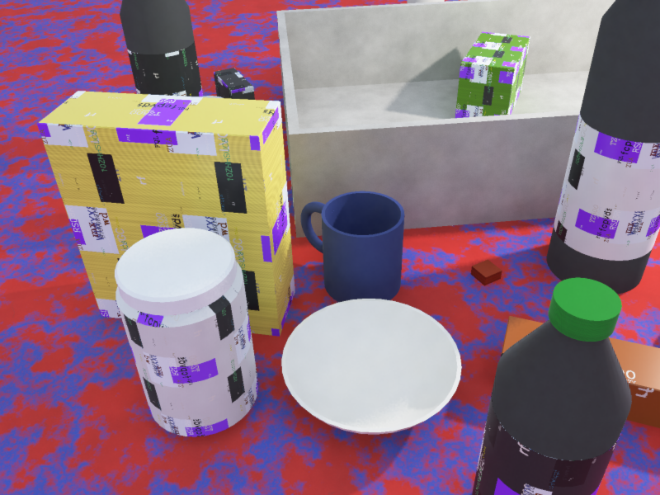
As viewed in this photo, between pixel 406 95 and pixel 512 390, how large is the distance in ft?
2.29

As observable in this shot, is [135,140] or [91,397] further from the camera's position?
[91,397]

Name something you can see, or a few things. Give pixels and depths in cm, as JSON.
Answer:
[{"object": "bottle", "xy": [557, 400], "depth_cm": 29.7}, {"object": "box", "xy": [176, 182], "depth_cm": 46.3}, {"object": "bowl", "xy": [371, 365], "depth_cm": 50.7}]

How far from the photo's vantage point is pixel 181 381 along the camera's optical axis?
41.8cm

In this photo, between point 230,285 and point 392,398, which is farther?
point 392,398

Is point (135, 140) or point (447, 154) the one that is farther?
point (447, 154)

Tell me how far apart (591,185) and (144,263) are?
36.6 centimetres

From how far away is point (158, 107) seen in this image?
18.48 inches

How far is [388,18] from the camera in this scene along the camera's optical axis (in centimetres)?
91.9

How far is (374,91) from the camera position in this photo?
956 millimetres

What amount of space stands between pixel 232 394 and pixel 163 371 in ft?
0.18

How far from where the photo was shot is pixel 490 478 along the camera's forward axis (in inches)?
13.93

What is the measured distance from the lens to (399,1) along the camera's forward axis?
4.426ft

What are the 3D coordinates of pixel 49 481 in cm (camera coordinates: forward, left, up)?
(43.5, 19.5, -16.3)

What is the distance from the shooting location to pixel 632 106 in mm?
471

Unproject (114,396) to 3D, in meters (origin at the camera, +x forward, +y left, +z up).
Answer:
(0.494, 0.171, -0.118)

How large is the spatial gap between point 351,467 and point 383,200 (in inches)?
9.57

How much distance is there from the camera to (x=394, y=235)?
534 millimetres
